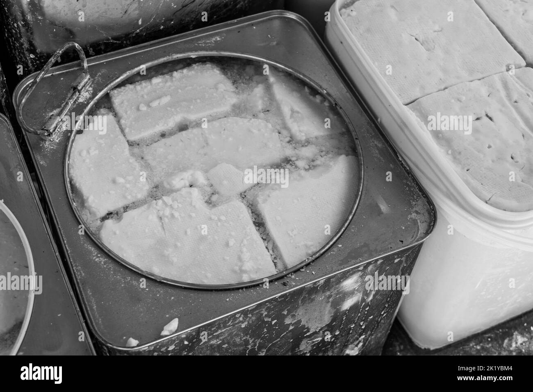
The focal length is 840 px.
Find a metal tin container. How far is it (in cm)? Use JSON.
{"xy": [257, 308], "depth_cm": 54.2}
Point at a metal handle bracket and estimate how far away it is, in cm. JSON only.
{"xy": [69, 97], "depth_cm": 59.9}
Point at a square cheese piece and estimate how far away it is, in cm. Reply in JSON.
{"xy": [190, 240], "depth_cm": 56.8}
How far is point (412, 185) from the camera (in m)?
0.591
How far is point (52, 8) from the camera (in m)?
0.598
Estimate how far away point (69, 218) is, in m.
0.556
